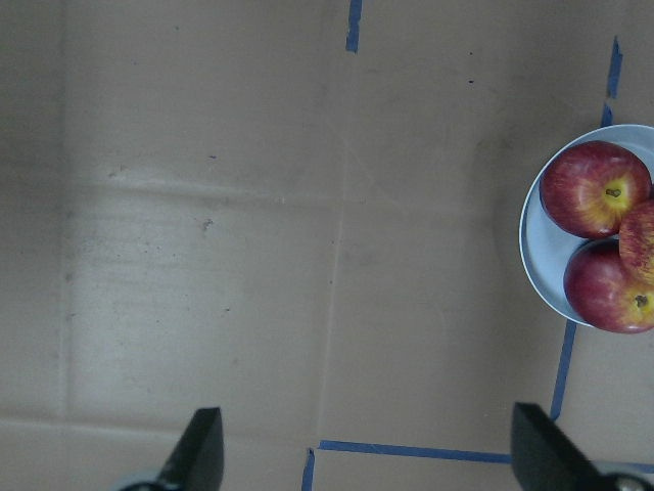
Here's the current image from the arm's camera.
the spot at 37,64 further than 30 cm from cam yes
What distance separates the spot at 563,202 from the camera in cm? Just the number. 38.3
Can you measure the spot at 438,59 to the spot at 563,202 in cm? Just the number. 16.3
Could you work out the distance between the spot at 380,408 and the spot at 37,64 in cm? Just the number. 44.4
